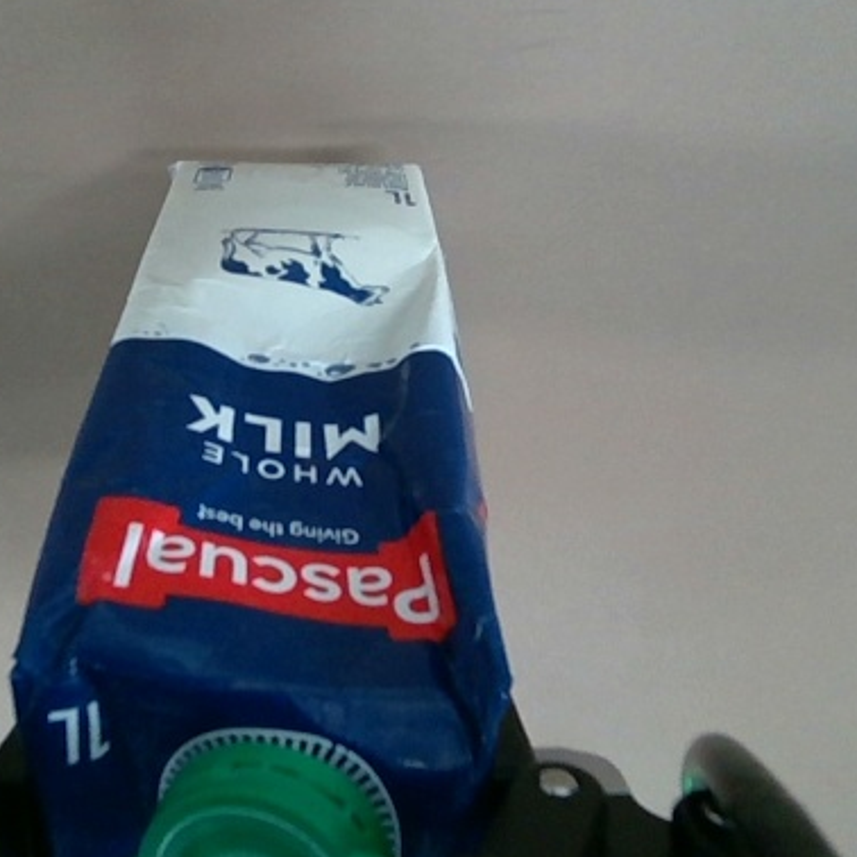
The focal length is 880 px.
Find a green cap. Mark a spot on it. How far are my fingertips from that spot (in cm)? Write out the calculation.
Where the fingertips would meet: pixel (276, 692), depth ≈ 16.4 cm
Green cap: pixel (261, 828), depth ≈ 10.6 cm
Ahead = object depth − fingertip depth = 10.6 − 16.4 = -5.8 cm
Right of the fingertips ≈ 0.2 cm
Down from the fingertips ≈ -0.4 cm
Straight-line distance = √(ahead² + right² + down²) = √((-5.8)² + 0.2² + (-0.4)²) = 5.8 cm
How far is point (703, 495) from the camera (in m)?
0.40
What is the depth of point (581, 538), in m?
0.41
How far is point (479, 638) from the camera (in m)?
0.12
